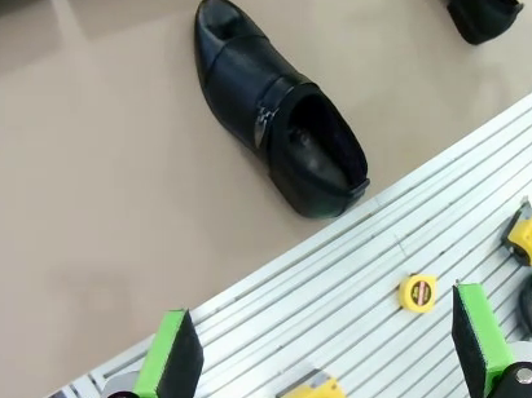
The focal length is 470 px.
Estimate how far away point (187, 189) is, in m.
0.47
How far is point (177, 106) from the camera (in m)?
0.48
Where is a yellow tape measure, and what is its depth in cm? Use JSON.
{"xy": [417, 293], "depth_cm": 69.7}
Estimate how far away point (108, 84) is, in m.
0.46
